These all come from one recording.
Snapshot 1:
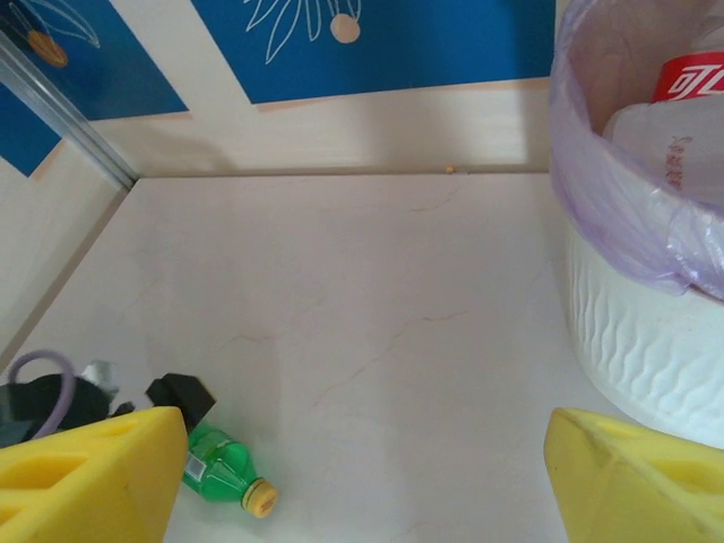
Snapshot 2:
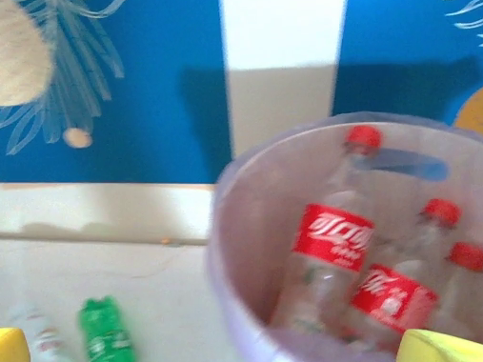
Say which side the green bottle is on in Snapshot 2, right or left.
left
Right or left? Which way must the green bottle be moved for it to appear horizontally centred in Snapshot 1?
right
